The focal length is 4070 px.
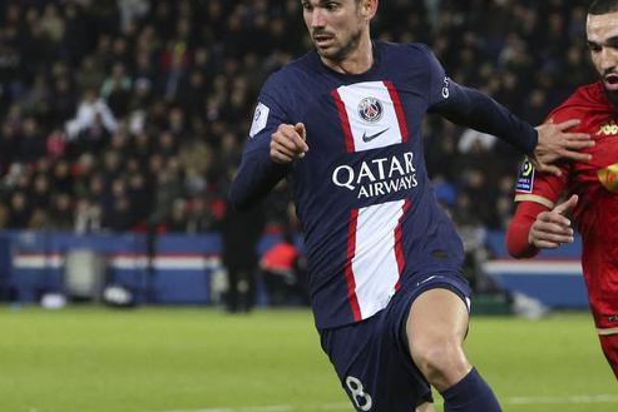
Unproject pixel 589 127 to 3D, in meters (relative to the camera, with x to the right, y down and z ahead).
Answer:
(1.03, -0.29, 14.85)

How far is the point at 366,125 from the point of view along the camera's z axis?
14100 mm

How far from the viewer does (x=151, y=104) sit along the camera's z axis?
240 ft

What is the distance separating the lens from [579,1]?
228ft

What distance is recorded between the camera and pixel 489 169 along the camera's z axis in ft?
206

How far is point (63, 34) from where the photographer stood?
78780 mm

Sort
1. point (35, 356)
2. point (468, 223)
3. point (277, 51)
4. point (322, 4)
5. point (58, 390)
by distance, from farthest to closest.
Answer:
1. point (277, 51)
2. point (468, 223)
3. point (35, 356)
4. point (58, 390)
5. point (322, 4)

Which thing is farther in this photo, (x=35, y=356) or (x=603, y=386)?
(x=35, y=356)

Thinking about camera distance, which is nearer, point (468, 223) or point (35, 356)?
point (35, 356)

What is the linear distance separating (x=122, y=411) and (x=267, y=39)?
148 ft

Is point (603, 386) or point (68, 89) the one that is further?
point (68, 89)

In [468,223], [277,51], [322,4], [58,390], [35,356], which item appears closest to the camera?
[322,4]

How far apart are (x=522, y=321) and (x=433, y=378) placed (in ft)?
142

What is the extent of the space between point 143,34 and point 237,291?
15.9 meters

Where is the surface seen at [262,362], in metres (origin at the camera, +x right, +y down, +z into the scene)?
(-0.44, 1.49, 38.72)

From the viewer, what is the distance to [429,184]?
14.4 m

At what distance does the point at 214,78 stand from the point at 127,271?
23.0 ft

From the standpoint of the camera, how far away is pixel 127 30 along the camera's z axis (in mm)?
77872

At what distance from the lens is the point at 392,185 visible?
14.1 meters

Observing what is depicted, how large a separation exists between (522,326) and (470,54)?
49.2ft

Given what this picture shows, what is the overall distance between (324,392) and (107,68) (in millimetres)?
44297

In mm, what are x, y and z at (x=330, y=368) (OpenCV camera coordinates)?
(190, 1458, 36394)

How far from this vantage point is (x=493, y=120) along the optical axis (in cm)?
1489
